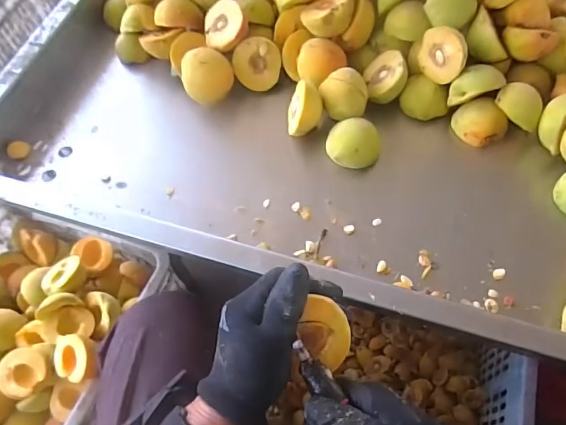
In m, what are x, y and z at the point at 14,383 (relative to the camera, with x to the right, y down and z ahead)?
(-0.345, 0.222, 0.572)

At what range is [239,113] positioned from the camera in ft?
2.08

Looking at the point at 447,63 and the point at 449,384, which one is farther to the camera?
the point at 449,384

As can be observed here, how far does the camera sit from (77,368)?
550mm

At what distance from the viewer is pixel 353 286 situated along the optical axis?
16.61 inches

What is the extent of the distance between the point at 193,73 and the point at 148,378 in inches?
14.70

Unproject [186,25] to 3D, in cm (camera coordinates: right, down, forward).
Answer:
(-13.1, -25.2, 65.5)

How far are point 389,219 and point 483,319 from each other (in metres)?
0.16

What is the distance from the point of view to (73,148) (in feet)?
2.00

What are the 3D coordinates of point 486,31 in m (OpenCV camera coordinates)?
(0.237, -0.207, 0.536)

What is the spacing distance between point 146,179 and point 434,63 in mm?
380

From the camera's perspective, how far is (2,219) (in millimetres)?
774

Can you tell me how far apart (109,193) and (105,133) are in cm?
11.3

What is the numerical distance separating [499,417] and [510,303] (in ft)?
0.74

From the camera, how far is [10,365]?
0.58 m

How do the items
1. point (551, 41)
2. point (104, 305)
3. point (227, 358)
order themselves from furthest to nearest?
point (104, 305)
point (551, 41)
point (227, 358)

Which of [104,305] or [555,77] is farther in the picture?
[104,305]

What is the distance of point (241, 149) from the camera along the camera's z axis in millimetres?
596

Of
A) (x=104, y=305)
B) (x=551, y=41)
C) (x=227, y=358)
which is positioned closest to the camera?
(x=227, y=358)

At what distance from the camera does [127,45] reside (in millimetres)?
676

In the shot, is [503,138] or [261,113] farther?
[261,113]

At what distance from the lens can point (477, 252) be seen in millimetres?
474

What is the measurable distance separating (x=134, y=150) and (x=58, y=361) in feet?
0.95
